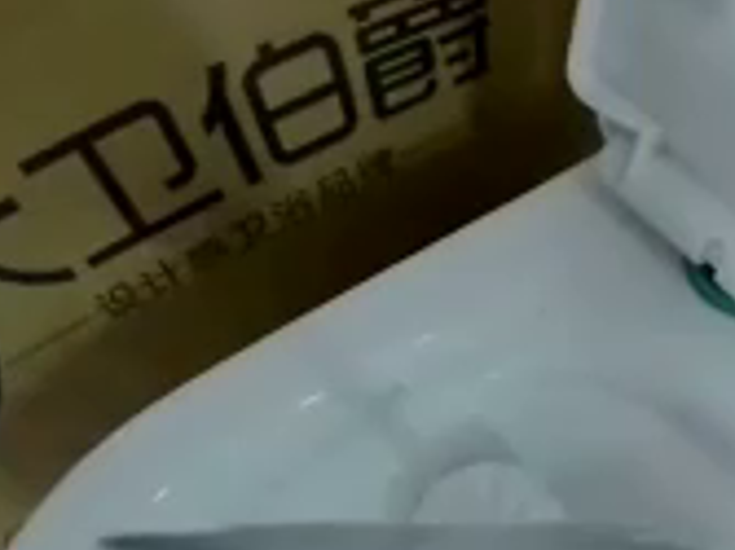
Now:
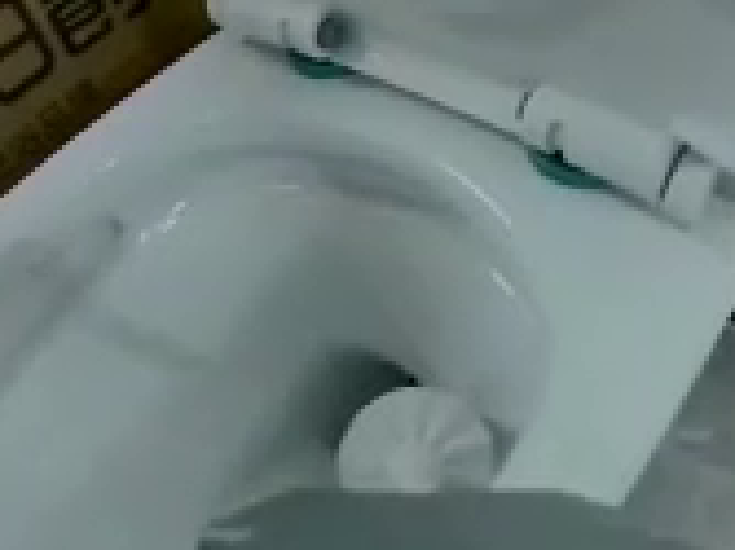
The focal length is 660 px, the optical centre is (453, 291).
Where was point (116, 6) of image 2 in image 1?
[448, 67]
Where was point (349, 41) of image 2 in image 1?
out of view
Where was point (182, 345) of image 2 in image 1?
[425, 517]
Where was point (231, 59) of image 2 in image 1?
[599, 222]
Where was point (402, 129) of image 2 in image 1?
out of view
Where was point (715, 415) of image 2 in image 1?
out of view
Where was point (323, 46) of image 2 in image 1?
out of view
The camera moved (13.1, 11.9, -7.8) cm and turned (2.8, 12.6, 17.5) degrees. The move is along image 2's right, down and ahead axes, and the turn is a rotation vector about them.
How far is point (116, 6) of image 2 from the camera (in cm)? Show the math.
Match in image 1: (448, 67)
Lens distortion: too large to triangulate
Depth by eye ≈ 43.8 cm
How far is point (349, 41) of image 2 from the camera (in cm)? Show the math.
Match in image 1: out of view, so can't triangulate
Depth by eye ≈ 35.2 cm
